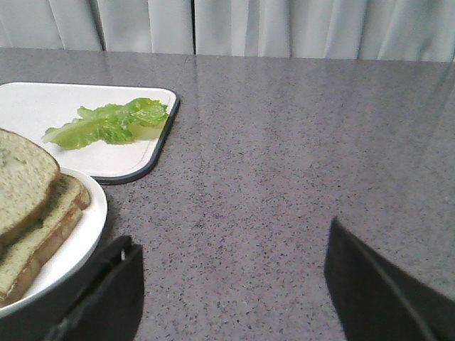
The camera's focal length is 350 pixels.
**Using camera axes x forward, y right, z up, what displacement in inches would take the gripper's fingertips to the bread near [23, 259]?**
(6.7, -6.6, -1.9)

**Tell me the x, y, z offset in inches from the gripper's fingertips to the lettuce, along camera axes x forward, y right, z up.**
(13.9, -6.1, 3.3)

